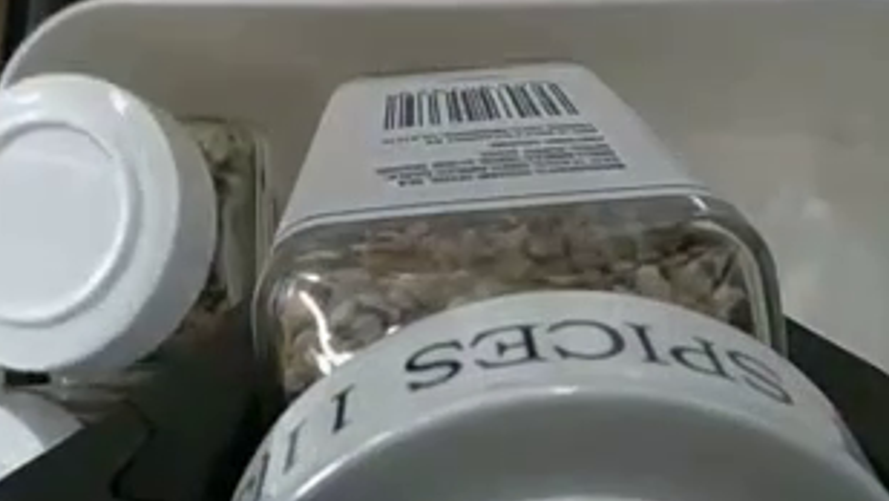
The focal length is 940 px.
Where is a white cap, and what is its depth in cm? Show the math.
Location: (70, 217)
Edges: (66, 76), (66, 372)
Size in pixels = 372 - 76 = 296 px
Physical size ≈ 3.9 cm
Depth = focal length * physical size / size in pixels = 940 * 3.9 / 296 = 12.4 cm
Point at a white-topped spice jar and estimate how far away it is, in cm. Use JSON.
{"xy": [490, 182], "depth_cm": 8.4}
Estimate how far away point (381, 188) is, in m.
0.088
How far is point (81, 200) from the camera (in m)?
0.118
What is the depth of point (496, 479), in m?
0.055
